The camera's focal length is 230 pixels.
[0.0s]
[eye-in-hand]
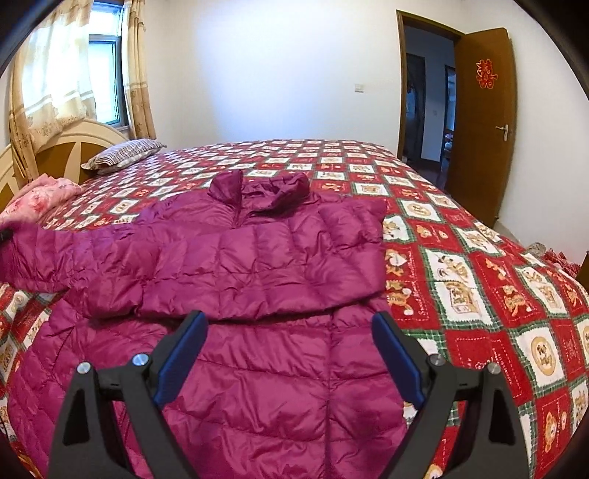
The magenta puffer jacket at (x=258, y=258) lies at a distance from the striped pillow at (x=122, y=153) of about 1.53 m.
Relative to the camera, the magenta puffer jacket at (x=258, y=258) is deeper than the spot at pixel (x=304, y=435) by 0.13 m.
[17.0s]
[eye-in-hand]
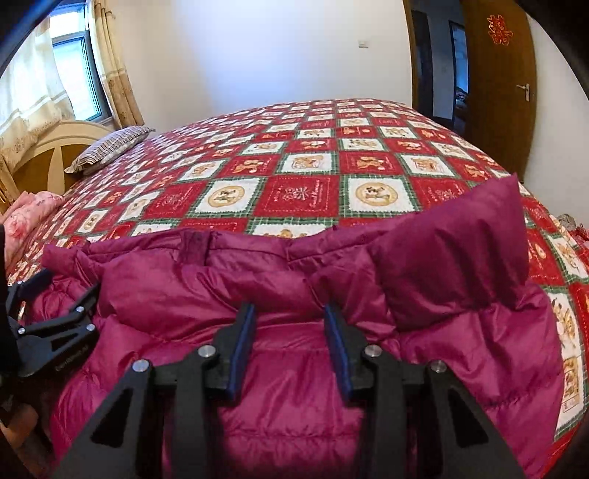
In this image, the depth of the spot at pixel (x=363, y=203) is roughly 0.24 m.
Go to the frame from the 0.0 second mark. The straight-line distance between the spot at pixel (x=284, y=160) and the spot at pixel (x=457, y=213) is 0.58 m.
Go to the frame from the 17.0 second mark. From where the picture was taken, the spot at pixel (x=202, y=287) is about 0.12 m away.
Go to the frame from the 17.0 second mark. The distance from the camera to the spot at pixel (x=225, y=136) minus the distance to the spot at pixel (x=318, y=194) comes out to 0.32 m.
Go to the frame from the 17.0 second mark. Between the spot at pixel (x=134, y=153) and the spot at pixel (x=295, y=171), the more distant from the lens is the spot at pixel (x=134, y=153).
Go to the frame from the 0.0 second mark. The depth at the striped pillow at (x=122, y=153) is 1.10 m.
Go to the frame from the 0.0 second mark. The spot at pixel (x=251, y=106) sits 1.87 m from the camera.
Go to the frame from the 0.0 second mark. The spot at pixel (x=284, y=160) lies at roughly 0.75 m from the camera.
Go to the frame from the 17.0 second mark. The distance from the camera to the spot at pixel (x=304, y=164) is 0.33 m.
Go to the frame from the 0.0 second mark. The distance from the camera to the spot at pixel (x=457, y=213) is 0.39 m.
